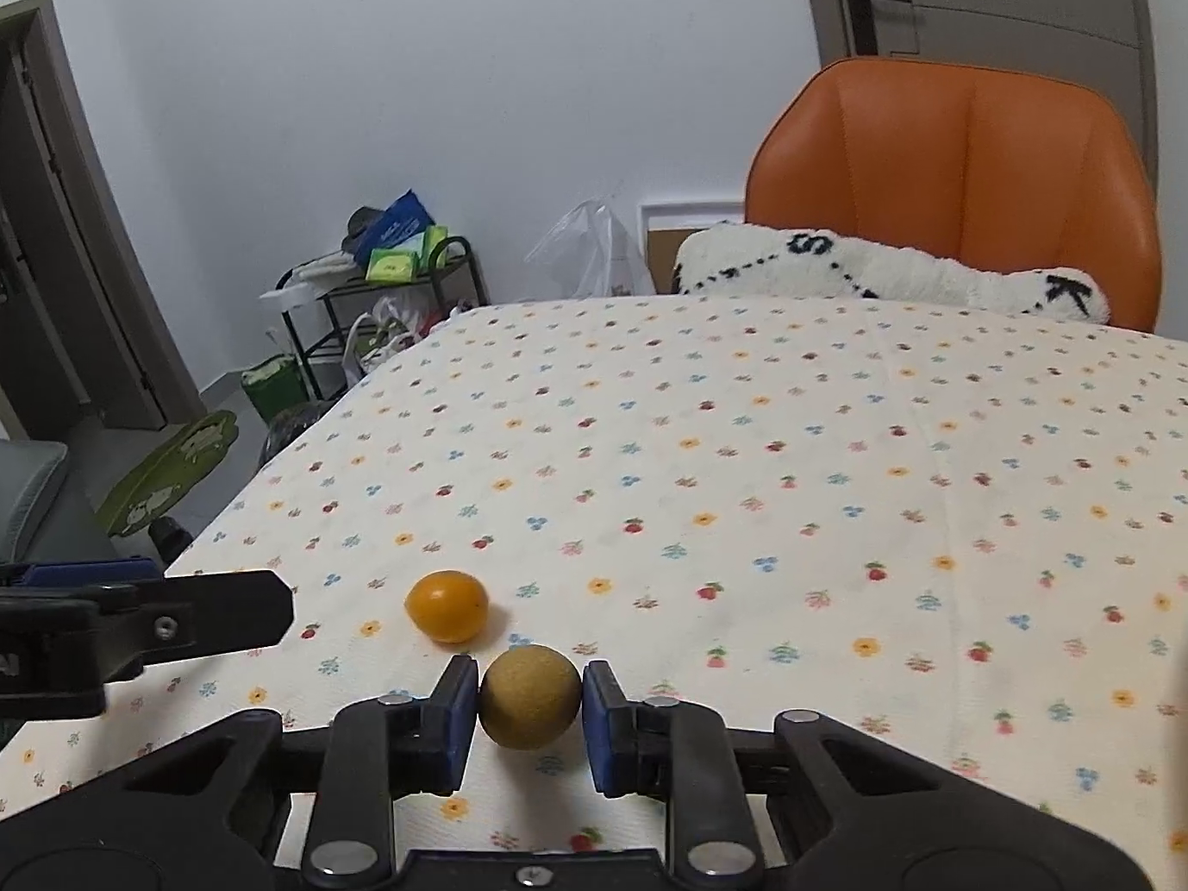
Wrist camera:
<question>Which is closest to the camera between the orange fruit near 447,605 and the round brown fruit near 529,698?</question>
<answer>round brown fruit</answer>
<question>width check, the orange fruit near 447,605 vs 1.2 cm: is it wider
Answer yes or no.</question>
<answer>yes</answer>
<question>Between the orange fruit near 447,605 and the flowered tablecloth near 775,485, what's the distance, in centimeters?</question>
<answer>12.8</answer>
